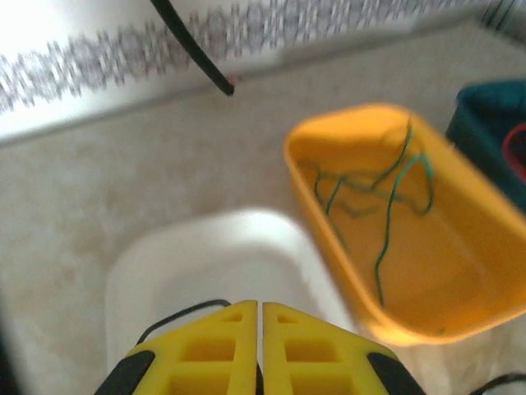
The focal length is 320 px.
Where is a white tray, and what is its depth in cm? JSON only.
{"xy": [247, 254], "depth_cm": 31.7}
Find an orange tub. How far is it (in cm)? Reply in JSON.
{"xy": [452, 271], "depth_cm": 31.1}
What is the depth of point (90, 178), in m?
0.394
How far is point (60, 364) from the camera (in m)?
0.268
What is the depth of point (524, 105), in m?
0.417
